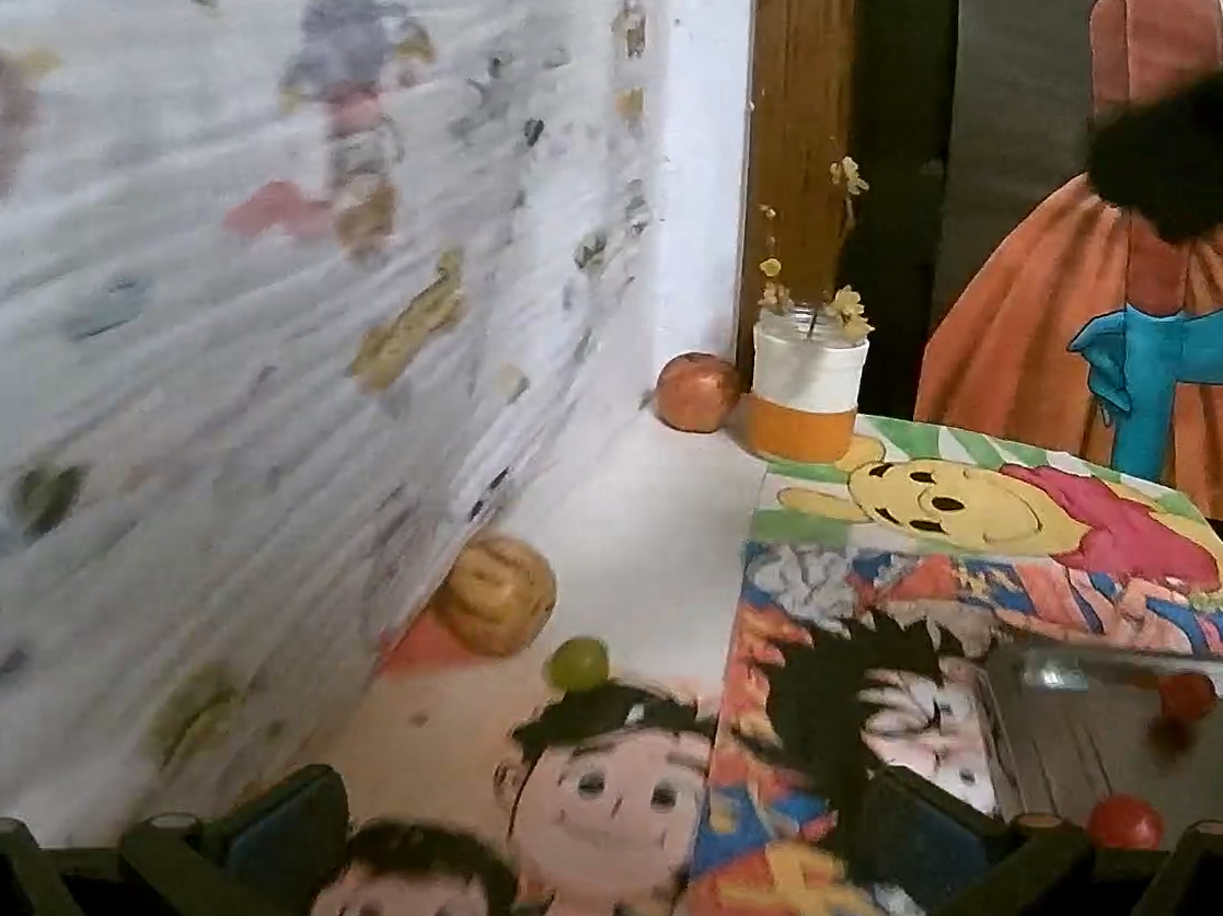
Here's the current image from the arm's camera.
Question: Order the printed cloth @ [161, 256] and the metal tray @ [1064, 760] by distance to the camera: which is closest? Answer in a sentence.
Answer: Comparing how far the printed cloth @ [161, 256] and the metal tray @ [1064, 760] are from the camera, the nearer is the printed cloth.

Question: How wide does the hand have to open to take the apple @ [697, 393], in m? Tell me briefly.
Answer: The true width of the apple @ [697, 393] is 0.061 meters.

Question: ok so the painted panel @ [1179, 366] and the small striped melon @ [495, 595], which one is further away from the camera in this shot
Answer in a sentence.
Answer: Measured from the camera, the farther of the painted panel @ [1179, 366] and the small striped melon @ [495, 595] is the painted panel.

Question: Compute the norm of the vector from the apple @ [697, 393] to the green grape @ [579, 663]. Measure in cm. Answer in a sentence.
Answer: Measured in 3D, the distance from the apple @ [697, 393] to the green grape @ [579, 663] is 30.9 centimeters.

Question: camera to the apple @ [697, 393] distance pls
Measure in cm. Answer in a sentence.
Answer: From where the picture was taken, the apple @ [697, 393] is about 57.8 centimeters away.

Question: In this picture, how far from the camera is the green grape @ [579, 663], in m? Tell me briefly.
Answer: The green grape @ [579, 663] sits 0.332 meters from the camera.

